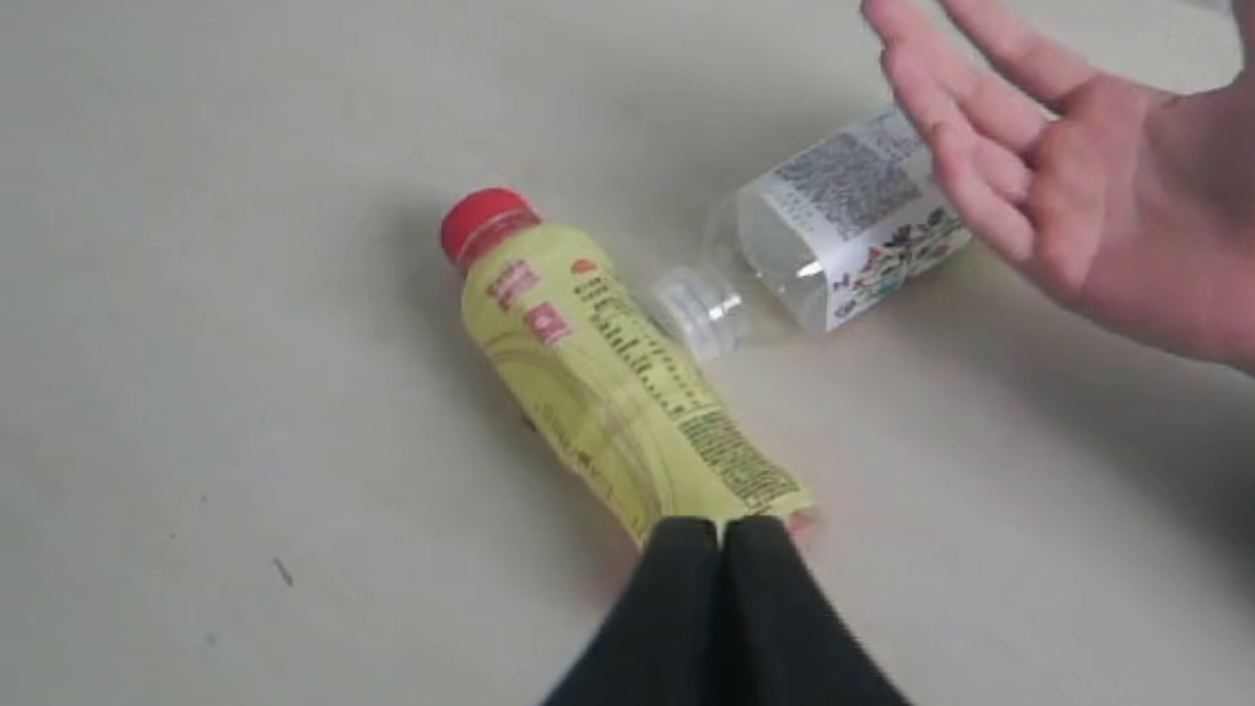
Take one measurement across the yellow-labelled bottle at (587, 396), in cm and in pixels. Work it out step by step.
Real size ≈ 5.8 cm
Opposite edges: (542, 435), (662, 334)
Size in pixels = √((662 - 542)² + (435 - 334)²) = 157 px
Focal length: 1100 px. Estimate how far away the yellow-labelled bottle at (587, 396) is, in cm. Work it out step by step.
Depth = focal length × real size / size in pixels = 1100 × 5.8 / 157 = 40.6 cm
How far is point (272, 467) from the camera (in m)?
0.445
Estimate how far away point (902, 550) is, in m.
0.419
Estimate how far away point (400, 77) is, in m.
0.575
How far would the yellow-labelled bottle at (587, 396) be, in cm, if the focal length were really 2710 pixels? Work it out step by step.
Depth = focal length × real size / size in pixels = 2710 × 5.8 / 157 = 100.1 cm
